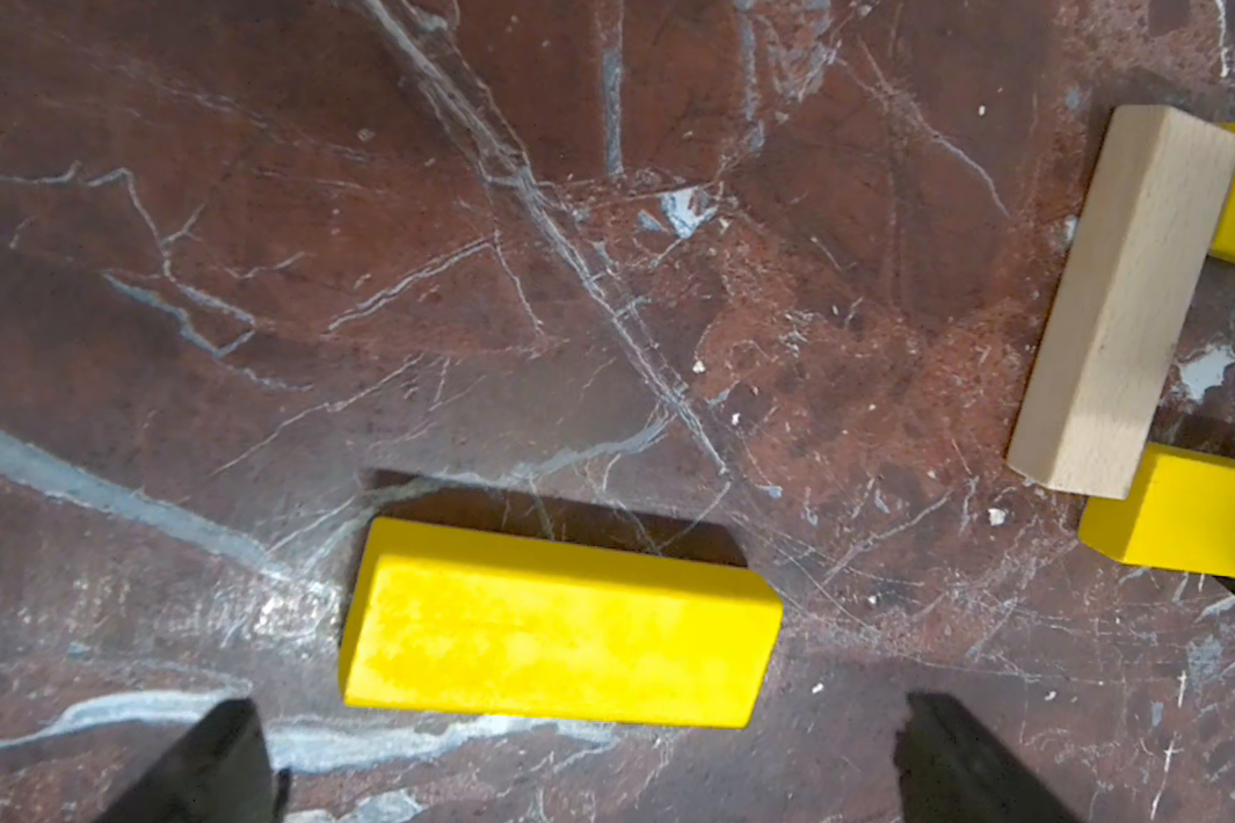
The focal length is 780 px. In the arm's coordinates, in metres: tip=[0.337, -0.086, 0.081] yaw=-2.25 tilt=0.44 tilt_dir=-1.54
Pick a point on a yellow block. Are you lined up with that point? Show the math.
Yellow block: pixel (508, 626)
Where the gripper would land: (471, 493)
Offset right in the picture ~ 0.004 m
Offset up in the picture ~ -0.020 m
Picture right, in the arm's axes = (cos(yaw), sin(yaw)) = (cos(-2.25), sin(-2.25)) = (-0.628, -0.778)
Picture up, in the arm's axes = (-sin(yaw), cos(yaw)) = (0.778, -0.628)
Move = offset right * picture right + offset up * picture up = 0.004 * (-0.628, -0.778) + (-0.020) * (0.778, -0.628) = (-0.018, 0.009) m
Goal = tip + move = (0.337, -0.086) + (-0.018, 0.009) = (0.319, -0.077) m
Distance to move = sqrt((-0.018)**2 + 0.009**2) = 0.02012 m
Lined up (within 0.02 m)? 0.02012 >= 0.02, so no
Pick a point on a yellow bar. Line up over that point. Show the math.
Yellow bar: pixel (1211, 515)
Where the gripper would land: (471, 493)
Offset right in the picture ~ 0.200 m
Offset up in the picture ~ -0.030 m
Picture right, in the arm's axes = (cos(yaw), sin(yaw)) = (cos(-2.25), sin(-2.25)) = (-0.628, -0.778)
Picture up, in the arm's axes = (-sin(yaw), cos(yaw)) = (0.778, -0.628)
Move = offset right * picture right + offset up * picture up = 0.200 * (-0.628, -0.778) + (-0.030) * (0.778, -0.628) = (-0.149, -0.137) m
Goal = tip + move = (0.337, -0.086) + (-0.149, -0.137) = (0.188, -0.223) m
Distance to move = sqrt((-0.149)**2 + (-0.137)**2) = 0.202 m
Lined up before moving (within 0.02 m)? 0.202 >= 0.02, so no
